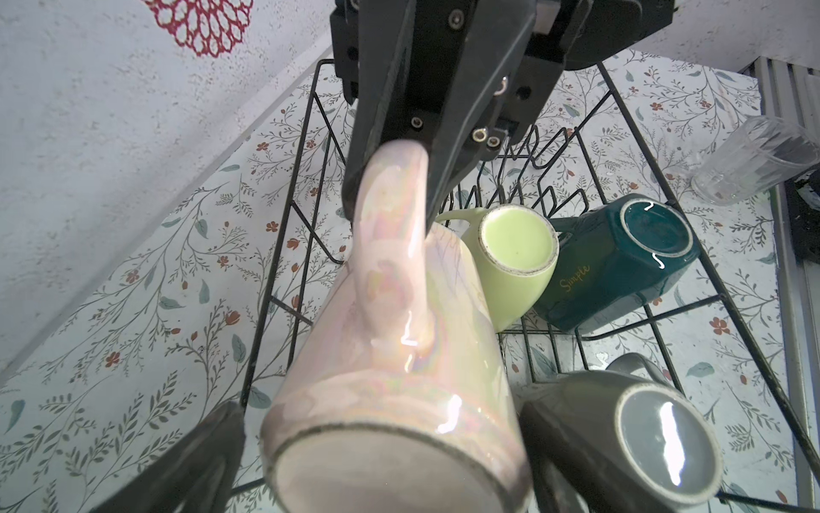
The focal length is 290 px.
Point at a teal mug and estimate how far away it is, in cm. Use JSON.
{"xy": [630, 248], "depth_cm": 19.5}
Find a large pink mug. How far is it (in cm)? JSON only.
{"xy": [391, 431], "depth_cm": 6.7}
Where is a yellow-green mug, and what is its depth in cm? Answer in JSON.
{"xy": [511, 239], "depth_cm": 21.1}
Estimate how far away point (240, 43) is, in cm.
44.3
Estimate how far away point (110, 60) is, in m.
0.318
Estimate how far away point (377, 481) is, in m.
0.076
